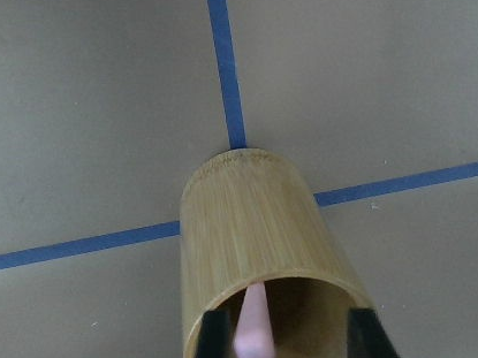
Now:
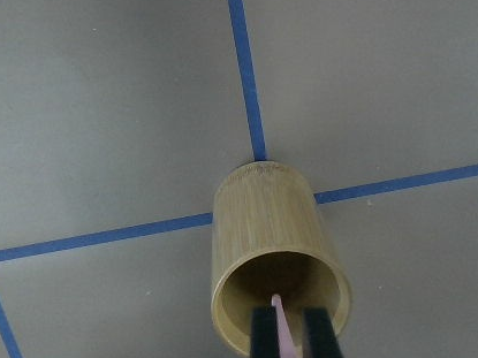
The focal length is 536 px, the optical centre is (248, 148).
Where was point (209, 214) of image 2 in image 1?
[174, 223]
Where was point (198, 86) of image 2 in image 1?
[158, 56]
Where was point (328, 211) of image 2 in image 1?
[328, 216]
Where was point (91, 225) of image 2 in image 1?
[16, 240]
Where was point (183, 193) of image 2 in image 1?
[139, 198]
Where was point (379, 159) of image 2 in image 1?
[388, 151]
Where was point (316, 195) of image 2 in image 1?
[309, 197]
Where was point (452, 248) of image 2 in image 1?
[469, 257]
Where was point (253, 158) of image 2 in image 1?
[231, 147]
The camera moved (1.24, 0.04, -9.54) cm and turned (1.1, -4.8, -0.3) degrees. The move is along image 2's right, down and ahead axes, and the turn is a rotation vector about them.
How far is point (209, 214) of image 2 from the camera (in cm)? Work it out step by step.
In image 1: (174, 223)
Lens distortion: small
With the camera's turn undone = (174, 223) rotated by (-1.1, 4.8, 0.3) degrees = (219, 233)
Disparity in y = 233 - 214 = 19 px
Pixels from centre = 233 - 148 = 85 px
Depth = (focal length * move down - pixels from centre * move ahead) / disparity = (536 * 0.04 - 85 * (-9.54)) / 19 = (21.44 - (-810.9)) / 19 = 832.34 / 19 = 43.8 cm
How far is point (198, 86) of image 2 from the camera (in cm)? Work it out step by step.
In image 1: (158, 56)
Lens distortion: small
With the camera's turn undone = (158, 56) rotated by (-1.1, 4.8, 0.3) degrees = (204, 67)
Disparity in y = 67 - 86 = -19 px
Pixels from centre = 67 - 148 = -81 px
Depth = (focal length * move down - pixels from centre * move ahead) / disparity = (536 * 0.04 - (-81) * (-9.54)) / (-19) = (21.44 - 772.74) / (-19) = -751.3 / (-19) = 39.5 cm
